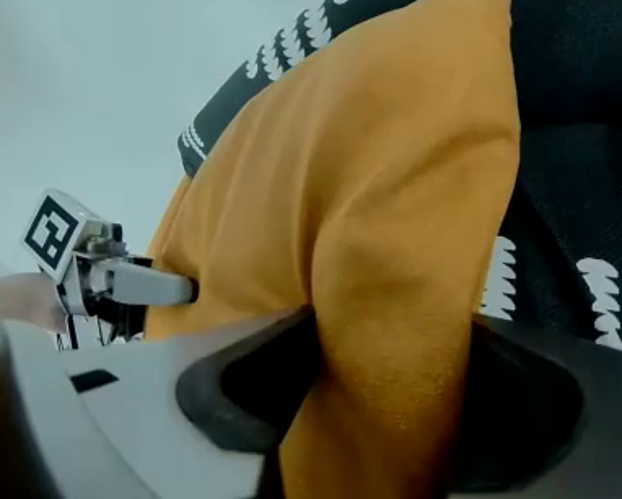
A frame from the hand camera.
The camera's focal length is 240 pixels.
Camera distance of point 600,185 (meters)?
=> 0.148 meters
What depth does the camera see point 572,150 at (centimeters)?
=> 17.6 centimeters
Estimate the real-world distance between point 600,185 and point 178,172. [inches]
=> 57.5 inches
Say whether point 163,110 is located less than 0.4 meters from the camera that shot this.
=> no
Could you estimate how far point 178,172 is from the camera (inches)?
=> 46.3 inches
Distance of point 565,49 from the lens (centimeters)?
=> 11.7 centimeters
